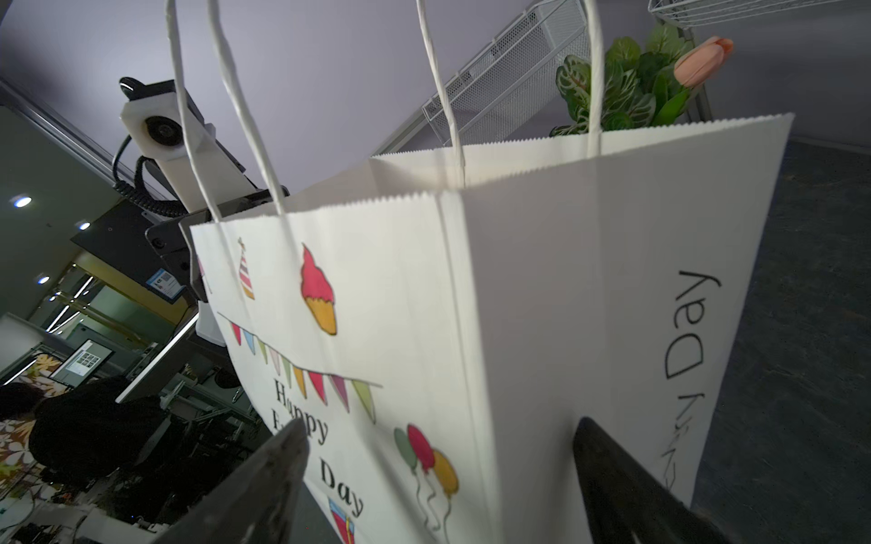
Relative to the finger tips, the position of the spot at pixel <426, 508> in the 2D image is lower.
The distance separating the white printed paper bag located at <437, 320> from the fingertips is 0.05 m.
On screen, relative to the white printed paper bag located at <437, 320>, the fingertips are lower.
